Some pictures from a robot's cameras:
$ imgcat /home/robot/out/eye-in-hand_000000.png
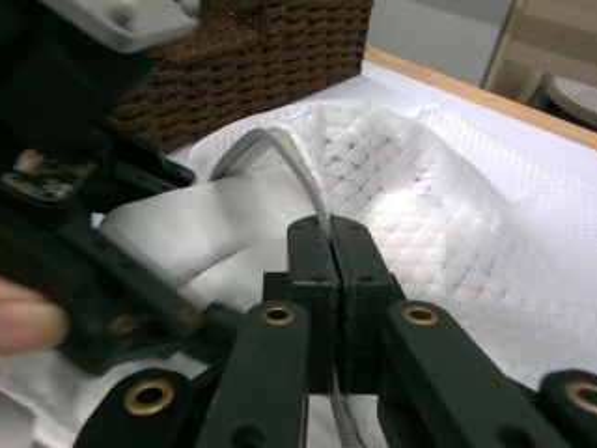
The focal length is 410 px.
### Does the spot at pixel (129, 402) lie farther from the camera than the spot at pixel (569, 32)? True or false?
False.

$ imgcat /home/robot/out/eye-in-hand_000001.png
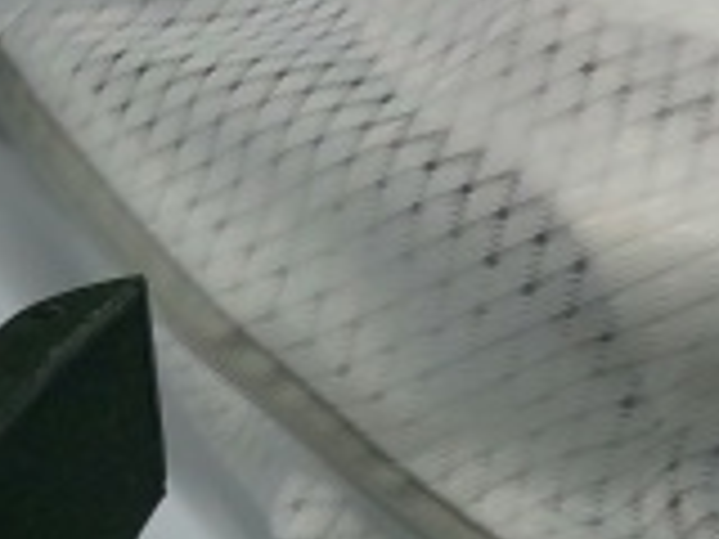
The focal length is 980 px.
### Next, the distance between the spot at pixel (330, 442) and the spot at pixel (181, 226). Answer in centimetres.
Roughly 4.3 cm.

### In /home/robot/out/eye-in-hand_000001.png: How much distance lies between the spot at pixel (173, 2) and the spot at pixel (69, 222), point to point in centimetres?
Roughly 5.3 cm.

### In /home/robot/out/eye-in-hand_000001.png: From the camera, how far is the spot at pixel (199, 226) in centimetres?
Roughly 16.1 cm.

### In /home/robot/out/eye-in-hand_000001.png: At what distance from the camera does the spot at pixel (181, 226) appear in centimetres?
Roughly 16.2 cm.

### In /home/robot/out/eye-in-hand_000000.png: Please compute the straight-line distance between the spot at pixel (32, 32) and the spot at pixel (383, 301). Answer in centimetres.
Roughly 9.0 cm.

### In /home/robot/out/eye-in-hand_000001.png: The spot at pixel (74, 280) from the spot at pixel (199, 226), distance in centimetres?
Roughly 5.2 cm.

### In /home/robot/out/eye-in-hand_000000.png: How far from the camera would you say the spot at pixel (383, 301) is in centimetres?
Roughly 9.7 cm.

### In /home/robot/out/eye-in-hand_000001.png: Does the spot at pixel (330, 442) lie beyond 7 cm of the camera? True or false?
True.

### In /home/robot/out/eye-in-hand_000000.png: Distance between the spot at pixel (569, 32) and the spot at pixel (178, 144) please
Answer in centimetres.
Roughly 128.9 cm.

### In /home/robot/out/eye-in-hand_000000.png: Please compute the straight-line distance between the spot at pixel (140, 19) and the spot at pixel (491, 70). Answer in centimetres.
Roughly 147.7 cm.

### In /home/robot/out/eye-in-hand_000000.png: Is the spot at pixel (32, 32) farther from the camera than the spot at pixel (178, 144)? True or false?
False.

